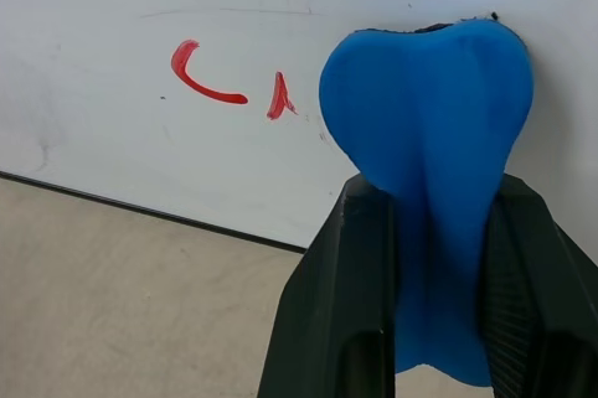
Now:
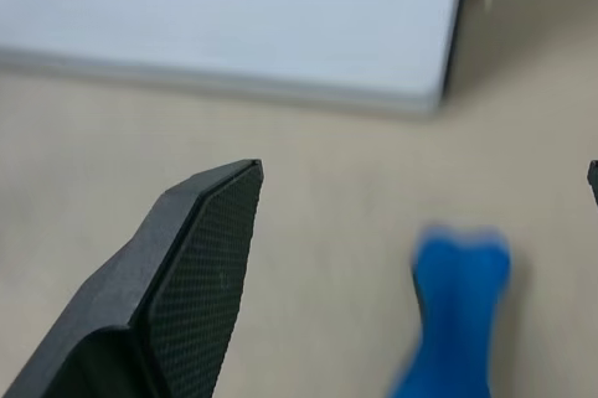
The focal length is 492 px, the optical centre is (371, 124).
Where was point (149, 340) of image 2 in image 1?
on the gripper
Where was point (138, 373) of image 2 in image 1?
on the gripper
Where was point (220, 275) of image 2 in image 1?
on the gripper
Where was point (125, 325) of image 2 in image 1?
on the gripper
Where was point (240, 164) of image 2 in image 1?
on the gripper
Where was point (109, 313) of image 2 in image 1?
on the gripper
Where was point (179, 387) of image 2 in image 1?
on the gripper
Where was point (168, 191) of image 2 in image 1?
on the gripper
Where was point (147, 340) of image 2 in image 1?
on the gripper
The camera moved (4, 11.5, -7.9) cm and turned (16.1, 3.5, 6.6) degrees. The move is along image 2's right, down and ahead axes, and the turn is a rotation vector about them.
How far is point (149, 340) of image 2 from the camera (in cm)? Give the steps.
Same point in image 1: it moves with the camera, so can't triangulate
Depth by eye ≈ 5.7 cm
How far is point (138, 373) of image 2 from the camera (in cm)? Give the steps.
Same point in image 1: it moves with the camera, so can't triangulate
Depth by eye ≈ 5.8 cm
